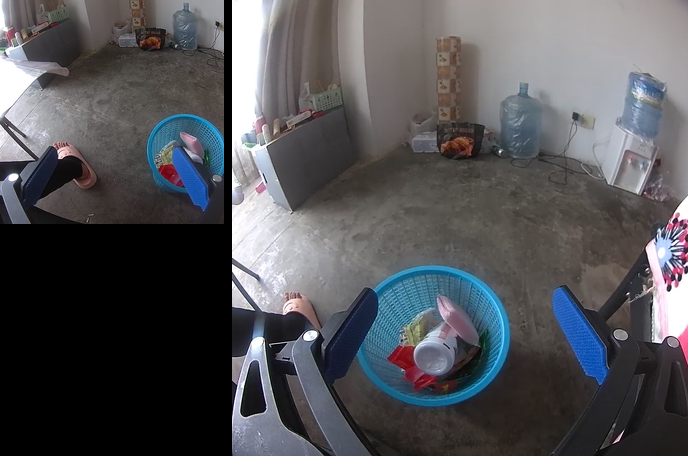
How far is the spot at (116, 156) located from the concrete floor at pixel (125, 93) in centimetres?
40.5 cm.
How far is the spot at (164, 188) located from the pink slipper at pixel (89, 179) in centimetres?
28.5 cm.
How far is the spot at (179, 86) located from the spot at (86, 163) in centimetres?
70.7 cm.
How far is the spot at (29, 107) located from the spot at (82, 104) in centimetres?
43.5 cm.
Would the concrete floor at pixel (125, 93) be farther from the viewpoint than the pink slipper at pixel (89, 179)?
Yes.
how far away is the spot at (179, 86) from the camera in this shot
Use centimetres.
82.1 cm.
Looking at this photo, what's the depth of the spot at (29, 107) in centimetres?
91.7 cm.
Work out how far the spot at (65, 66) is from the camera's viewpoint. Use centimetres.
119.6 cm.
